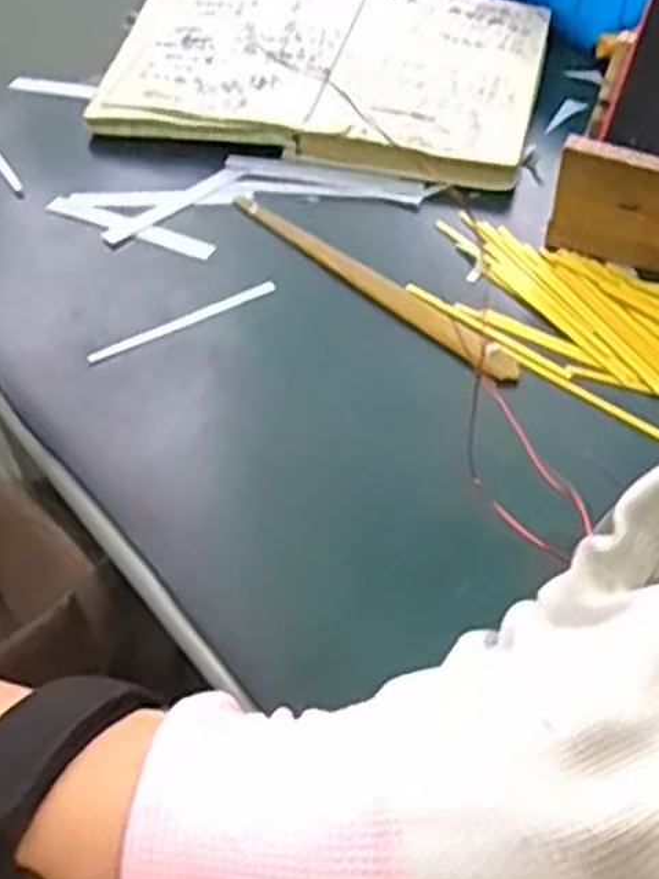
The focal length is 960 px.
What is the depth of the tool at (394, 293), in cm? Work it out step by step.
Edge pixels: (242, 198), (518, 379)
Real size parallel to the image plane ≈ 18.6 cm
Apparent size = √((518 − 242)² + (379 − 198)²) = 330 px
Depth = focal length × real size / apparent size = 960 × 18.6 / 330 = 54.1 cm
